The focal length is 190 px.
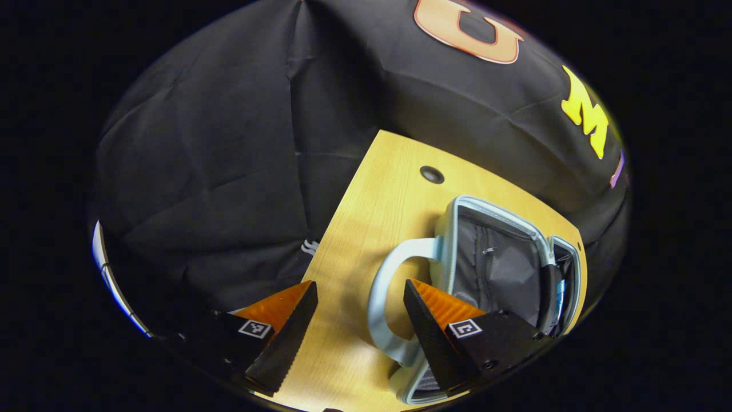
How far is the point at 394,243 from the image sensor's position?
20.8cm

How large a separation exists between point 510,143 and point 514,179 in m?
0.134

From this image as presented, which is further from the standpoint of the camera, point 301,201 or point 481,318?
point 301,201

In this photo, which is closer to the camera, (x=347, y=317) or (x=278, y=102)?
(x=347, y=317)

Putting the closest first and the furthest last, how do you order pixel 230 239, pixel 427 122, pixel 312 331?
pixel 312 331 < pixel 427 122 < pixel 230 239

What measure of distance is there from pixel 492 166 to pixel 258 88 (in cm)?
59.7

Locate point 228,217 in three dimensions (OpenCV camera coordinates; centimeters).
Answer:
(-38.9, 3.1, 40.9)

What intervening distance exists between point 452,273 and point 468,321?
0.230 feet

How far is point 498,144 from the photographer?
0.338 m

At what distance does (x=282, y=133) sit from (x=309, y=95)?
0.387ft

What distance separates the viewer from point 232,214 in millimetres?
412

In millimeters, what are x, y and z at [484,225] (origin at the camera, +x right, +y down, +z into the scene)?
(157, 26, 202)

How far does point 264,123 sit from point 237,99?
0.097m

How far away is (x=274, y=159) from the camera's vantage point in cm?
37.7

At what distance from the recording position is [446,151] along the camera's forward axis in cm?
40.9

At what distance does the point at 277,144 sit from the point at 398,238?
1.132 feet

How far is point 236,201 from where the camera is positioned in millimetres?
393

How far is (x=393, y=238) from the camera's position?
0.212 meters

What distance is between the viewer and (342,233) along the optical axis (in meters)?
0.201

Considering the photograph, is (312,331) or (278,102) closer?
(312,331)

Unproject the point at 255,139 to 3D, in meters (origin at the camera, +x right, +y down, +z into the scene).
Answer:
(-0.238, -0.170, 0.317)

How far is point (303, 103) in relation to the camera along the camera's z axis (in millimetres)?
335

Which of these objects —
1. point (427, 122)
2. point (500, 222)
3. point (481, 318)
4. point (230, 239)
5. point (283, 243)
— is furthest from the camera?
point (283, 243)
